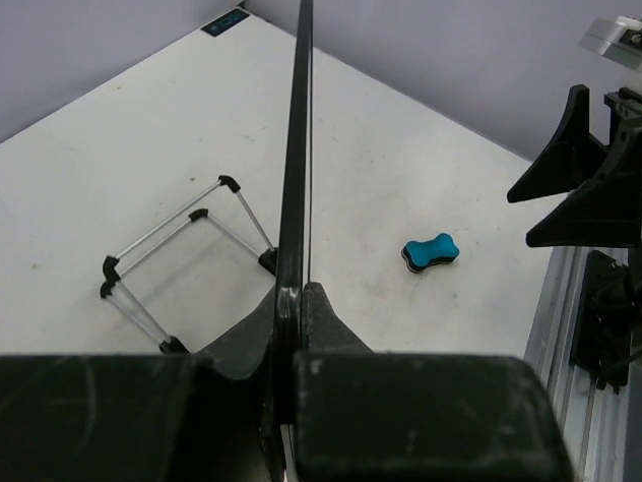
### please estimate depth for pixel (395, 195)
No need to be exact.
59 centimetres

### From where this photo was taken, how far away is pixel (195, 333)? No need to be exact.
43 centimetres

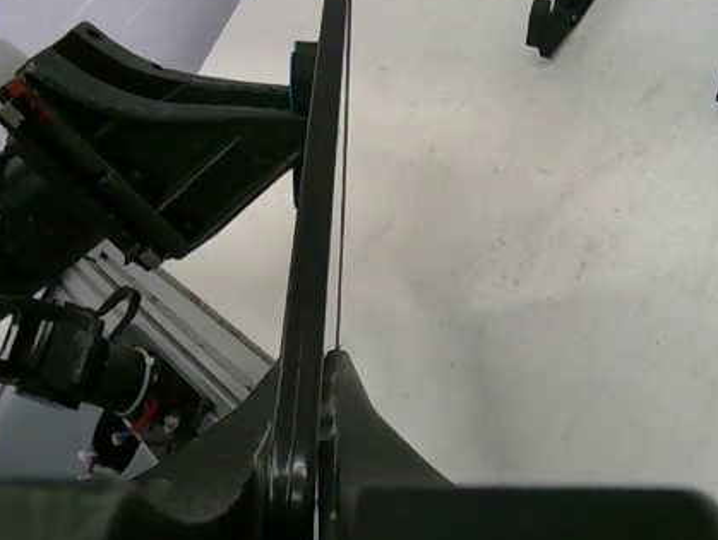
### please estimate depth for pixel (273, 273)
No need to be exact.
59 centimetres

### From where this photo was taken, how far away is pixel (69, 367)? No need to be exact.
54 centimetres

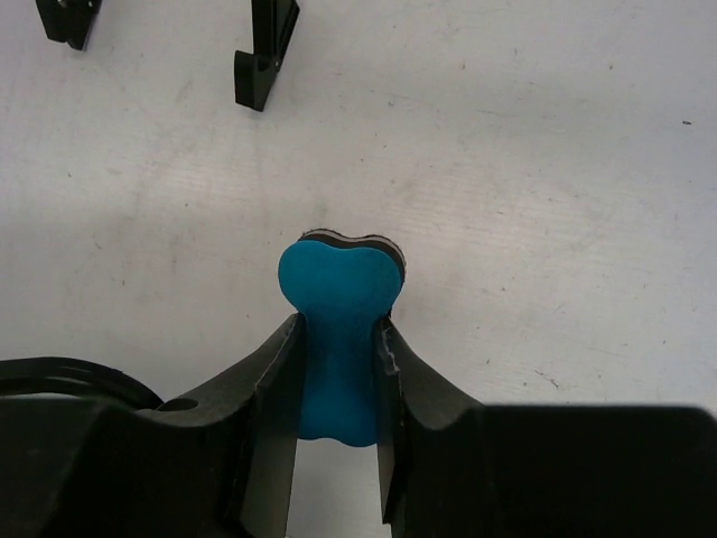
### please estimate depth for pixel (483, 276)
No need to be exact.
26 centimetres

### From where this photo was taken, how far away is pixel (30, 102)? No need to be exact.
32 centimetres

